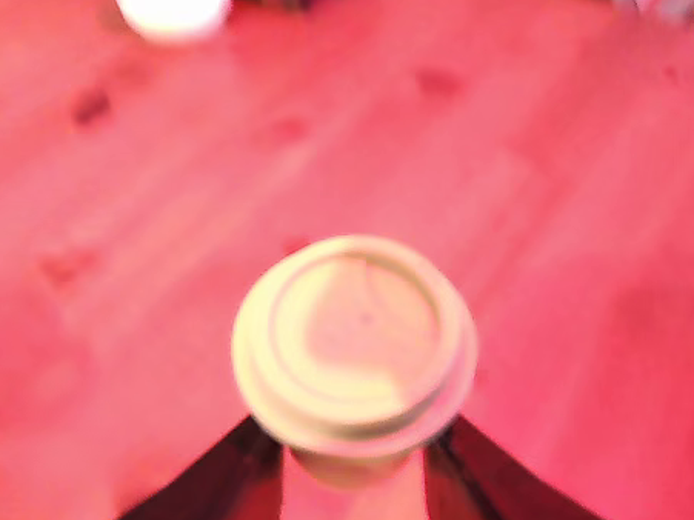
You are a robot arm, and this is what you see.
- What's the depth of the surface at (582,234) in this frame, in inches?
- ~14.9 inches
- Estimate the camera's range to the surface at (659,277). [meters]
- ~0.358 meters
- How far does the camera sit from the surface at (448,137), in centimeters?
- ~43.6 centimeters
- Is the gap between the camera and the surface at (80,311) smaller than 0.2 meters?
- no
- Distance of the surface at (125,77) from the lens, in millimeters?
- ~485 millimeters
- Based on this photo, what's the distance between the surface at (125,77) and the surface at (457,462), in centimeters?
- ~44.8 centimeters
